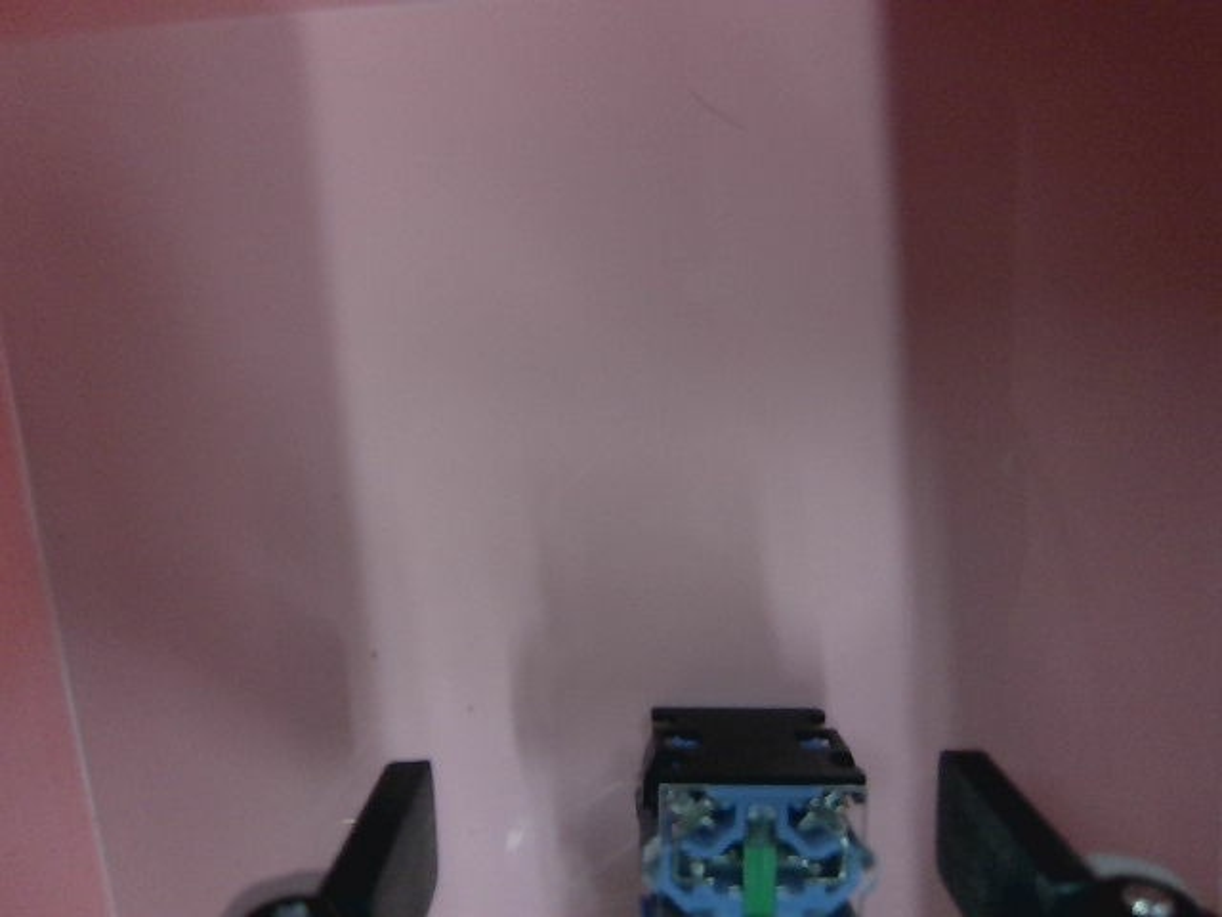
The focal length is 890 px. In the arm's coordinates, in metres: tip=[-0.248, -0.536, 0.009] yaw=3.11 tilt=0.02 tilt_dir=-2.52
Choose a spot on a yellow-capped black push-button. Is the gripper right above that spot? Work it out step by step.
Yellow-capped black push-button: at (757, 824)
Going straight down, the gripper lands at: (681, 781)
Error right in the image: about 0.010 m
Error up in the image: about 0.003 m
Image right, in the arm's axes = (cos(yaw), sin(yaw)) = (cos(3.11), sin(3.11)) = (-1.000, 0.032)
Image up, in the arm's axes = (-sin(yaw), cos(yaw)) = (-0.032, -1.000)
Move = error right * image right + error up * image up = 0.010 * (-1.000, 0.032) + 0.003 * (-0.032, -1.000) = (-0.010, -0.003) m
Target = tip + move = (-0.248, -0.536) + (-0.010, -0.003) = (-0.258, -0.539) m
Distance to move = sqrt((-0.010)^2 + (-0.003)^2) = 0.010 m
Lined up (within 0.02 m)? 0.010 < 0.02, so yes
